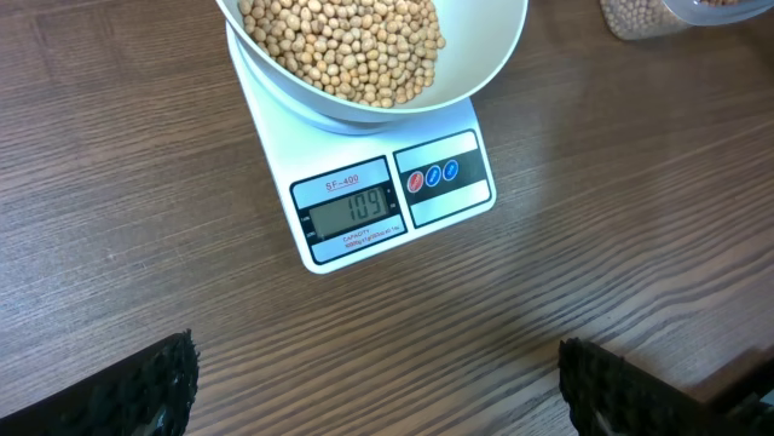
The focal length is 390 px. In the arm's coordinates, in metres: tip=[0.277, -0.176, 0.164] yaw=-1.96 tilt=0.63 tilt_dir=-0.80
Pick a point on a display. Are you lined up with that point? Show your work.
Display: pixel (356, 210)
Going straight down, the gripper lands at: (313, 296)
Error right in the picture ≈ 0.024 m
Error up in the picture ≈ 0.056 m
Picture right, in the arm's axes = (cos(yaw), sin(yaw)) = (cos(-1.96), sin(-1.96)) = (-0.379, -0.925)
Picture up, in the arm's axes = (-sin(yaw), cos(yaw)) = (0.925, -0.379)
Move = error right × picture right + error up × picture up = 0.024 × (-0.379, -0.925) + 0.056 × (0.925, -0.379) = (0.043, -0.043) m
New position = tip + move = (0.277, -0.176) + (0.043, -0.043) = (0.320, -0.219) m
Length of the move = √(0.043² + (-0.043)²) = 0.061 m
Lined up (within 0.02 m)? 0.061 ≥ 0.02, so no
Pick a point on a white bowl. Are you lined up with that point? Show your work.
White bowl: pixel (481, 23)
Going straight down, the gripper lands at: (313, 296)
Error right in the picture ≈ 0.087 m
Error up in the picture ≈ 0.165 m
Picture right, in the arm's axes = (cos(yaw), sin(yaw)) = (cos(-1.96), sin(-1.96)) = (-0.379, -0.925)
Picture up, in the arm's axes = (-sin(yaw), cos(yaw)) = (0.925, -0.379)
Move = error right × picture right + error up × picture up = 0.087 × (-0.379, -0.925) + 0.165 × (0.925, -0.379) = (0.120, -0.143) m
New position = tip + move = (0.277, -0.176) + (0.120, -0.143) = (0.397, -0.319) m
Length of the move = √(0.120² + (-0.143)²) = 0.187 m
Lined up (within 0.02 m)? 0.187 ≥ 0.02, so no
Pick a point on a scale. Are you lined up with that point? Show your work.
Scale: pixel (380, 183)
Going straight down, the gripper lands at: (313, 296)
Error right in the picture ≈ 0.040 m
Error up in the picture ≈ 0.076 m
Picture right, in the arm's axes = (cos(yaw), sin(yaw)) = (cos(-1.96), sin(-1.96)) = (-0.379, -0.925)
Picture up, in the arm's axes = (-sin(yaw), cos(yaw)) = (0.925, -0.379)
Move = error right × picture right + error up × picture up = 0.040 × (-0.379, -0.925) + 0.076 × (0.925, -0.379) = (0.055, -0.066) m
New position = tip + move = (0.277, -0.176) + (0.055, -0.066) = (0.332, -0.242) m
Length of the move = √(0.055² + (-0.066)²) = 0.086 m
Lined up (within 0.02 m)? 0.086 ≥ 0.02, so no
